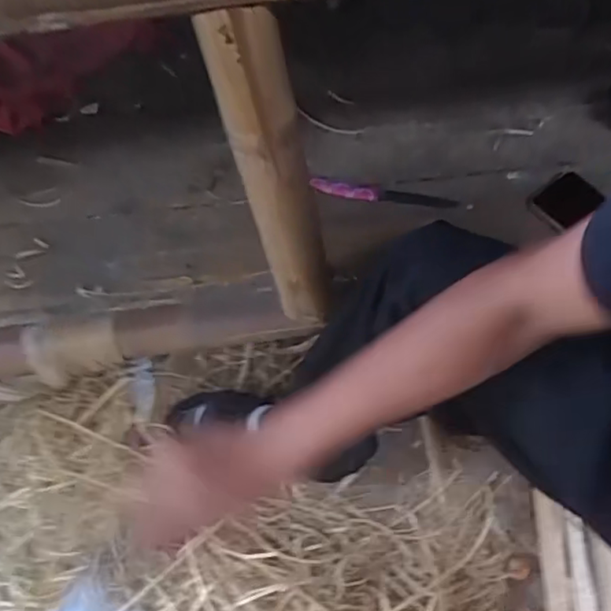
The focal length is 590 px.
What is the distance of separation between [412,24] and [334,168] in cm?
20.3

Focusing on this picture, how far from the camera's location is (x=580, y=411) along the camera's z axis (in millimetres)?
442

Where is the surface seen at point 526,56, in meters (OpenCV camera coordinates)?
(0.350, -0.390, 0.909)

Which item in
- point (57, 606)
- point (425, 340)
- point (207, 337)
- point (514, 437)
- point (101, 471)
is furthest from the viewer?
point (101, 471)

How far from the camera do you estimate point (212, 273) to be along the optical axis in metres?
0.730

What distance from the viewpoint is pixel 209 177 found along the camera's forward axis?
804 millimetres

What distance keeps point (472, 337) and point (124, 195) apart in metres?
0.577

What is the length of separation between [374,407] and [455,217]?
1.246 feet

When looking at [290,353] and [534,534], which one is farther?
[290,353]

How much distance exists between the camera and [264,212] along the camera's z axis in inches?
21.43

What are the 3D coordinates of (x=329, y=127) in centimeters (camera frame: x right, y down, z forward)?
(3.8, -24.3, 82.6)

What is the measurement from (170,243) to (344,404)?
41.5 cm

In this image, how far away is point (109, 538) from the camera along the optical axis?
0.803 metres

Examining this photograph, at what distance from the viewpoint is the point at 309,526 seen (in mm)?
800

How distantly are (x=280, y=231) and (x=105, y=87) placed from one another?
0.486 meters

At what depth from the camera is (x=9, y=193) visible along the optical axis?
833mm

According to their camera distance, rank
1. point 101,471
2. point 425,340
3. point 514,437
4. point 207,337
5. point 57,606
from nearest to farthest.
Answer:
point 425,340
point 514,437
point 207,337
point 57,606
point 101,471

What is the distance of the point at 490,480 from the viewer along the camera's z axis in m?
0.786

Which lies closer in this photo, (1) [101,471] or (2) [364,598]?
(2) [364,598]

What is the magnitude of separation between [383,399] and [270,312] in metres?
0.313

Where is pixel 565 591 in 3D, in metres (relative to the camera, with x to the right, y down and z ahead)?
(0.297, 0.328, 0.618)

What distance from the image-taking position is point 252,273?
716mm

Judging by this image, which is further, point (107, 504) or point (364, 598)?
point (107, 504)
